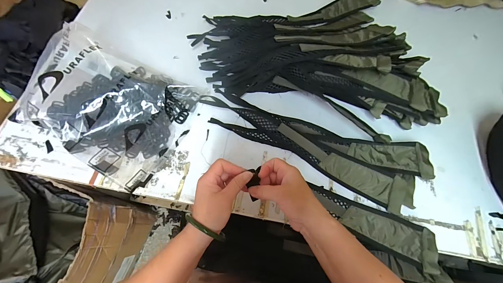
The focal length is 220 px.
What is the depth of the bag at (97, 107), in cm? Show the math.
Endpoints: (34, 68), (178, 145)
Real size ≈ 36.1 cm
Size in pixels = √((178 − 34)² + (145 − 68)²) = 163 px
Distance = focal length × real size ÷ size in pixels = 220 × 36.1 ÷ 163 = 48.7 cm
